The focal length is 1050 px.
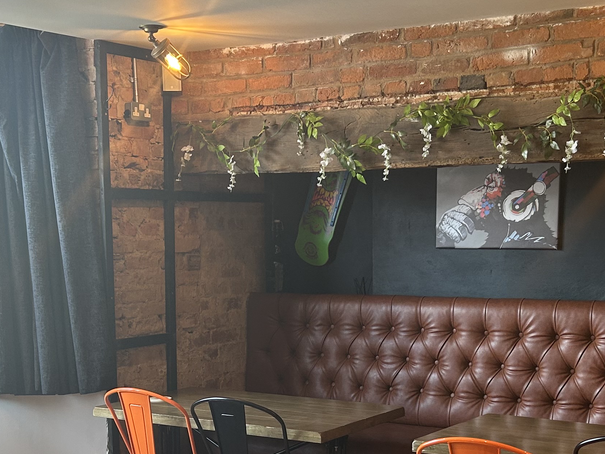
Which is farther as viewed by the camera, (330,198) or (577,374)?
(330,198)

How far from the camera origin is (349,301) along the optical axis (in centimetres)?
560

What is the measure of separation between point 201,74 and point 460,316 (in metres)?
1.79

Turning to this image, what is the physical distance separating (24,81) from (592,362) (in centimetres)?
295

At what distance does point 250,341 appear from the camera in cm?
582

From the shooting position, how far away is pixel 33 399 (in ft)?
16.6

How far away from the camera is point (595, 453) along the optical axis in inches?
151

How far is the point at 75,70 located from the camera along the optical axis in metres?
5.08

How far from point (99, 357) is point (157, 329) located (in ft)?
1.41

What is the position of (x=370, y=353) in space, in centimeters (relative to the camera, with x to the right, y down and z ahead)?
(36, 67, 550)

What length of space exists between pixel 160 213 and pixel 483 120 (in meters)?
1.77

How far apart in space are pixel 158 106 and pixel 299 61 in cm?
79

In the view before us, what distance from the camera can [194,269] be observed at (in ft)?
18.3

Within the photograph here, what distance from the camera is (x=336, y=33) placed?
4918 mm

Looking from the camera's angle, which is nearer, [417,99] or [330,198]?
[417,99]

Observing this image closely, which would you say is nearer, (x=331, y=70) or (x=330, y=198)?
(x=331, y=70)

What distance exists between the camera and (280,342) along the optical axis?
574cm

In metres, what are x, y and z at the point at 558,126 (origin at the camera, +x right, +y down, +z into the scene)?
(1.04, -0.40, 4.36)

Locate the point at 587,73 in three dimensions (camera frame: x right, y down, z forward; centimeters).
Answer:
(115, -61, 436)

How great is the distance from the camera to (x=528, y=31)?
14.7 ft

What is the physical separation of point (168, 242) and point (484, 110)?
1789mm
